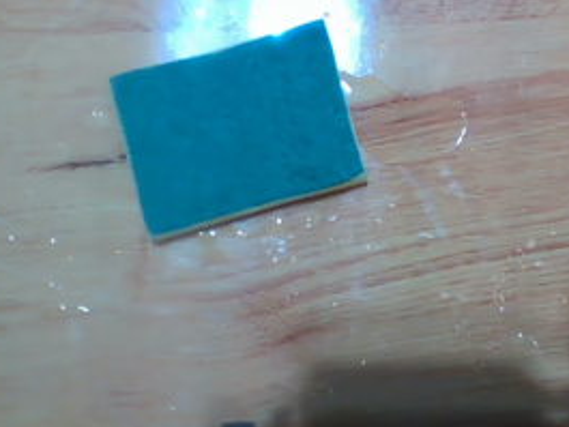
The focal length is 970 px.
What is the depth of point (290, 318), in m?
0.428
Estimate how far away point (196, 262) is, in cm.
42.7
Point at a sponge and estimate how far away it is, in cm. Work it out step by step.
Location: (241, 138)
Opposite edges: (130, 160), (344, 102)
Size in pixels = √((344 - 130)² + (160 - 102)²) = 222 px
Real size ≈ 9.2 cm
Distance from the camera = focal length × real size / size in pixels = 970 × 9.2 / 222 = 40.2 cm
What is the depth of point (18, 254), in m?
0.428
